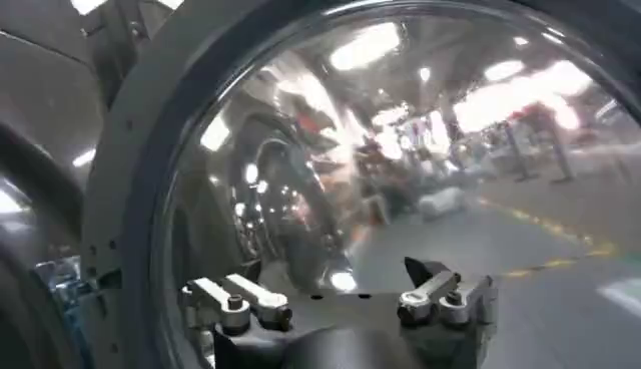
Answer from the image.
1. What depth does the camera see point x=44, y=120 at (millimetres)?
313 millimetres
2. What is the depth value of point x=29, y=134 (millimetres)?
293 millimetres
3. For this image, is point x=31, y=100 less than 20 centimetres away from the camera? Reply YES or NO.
NO
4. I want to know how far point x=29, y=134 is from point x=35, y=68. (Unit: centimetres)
8.1 centimetres
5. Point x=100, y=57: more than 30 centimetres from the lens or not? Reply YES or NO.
YES
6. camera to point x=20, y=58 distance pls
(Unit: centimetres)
31.6 centimetres
